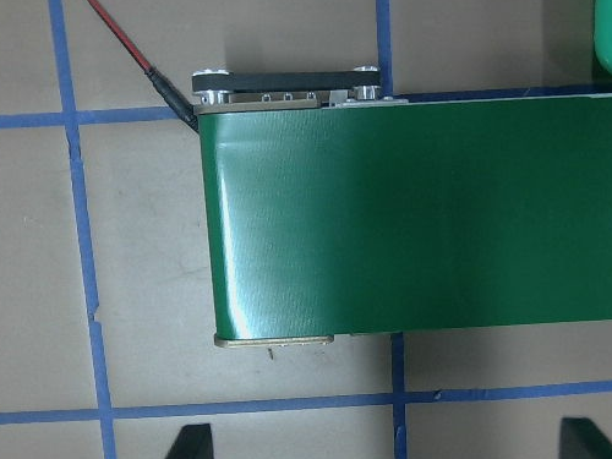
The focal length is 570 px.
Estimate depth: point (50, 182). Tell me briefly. Relative to the camera, point (50, 182) sits at a depth of 44.3 centimeters.
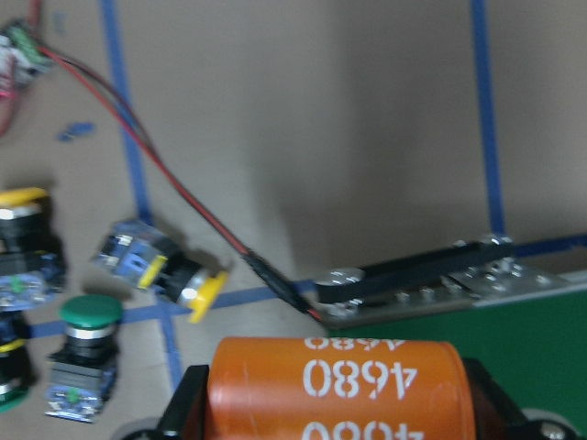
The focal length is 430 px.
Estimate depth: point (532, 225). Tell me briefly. Relative to the camera, point (532, 225) sits at a depth of 30.6 centimeters.
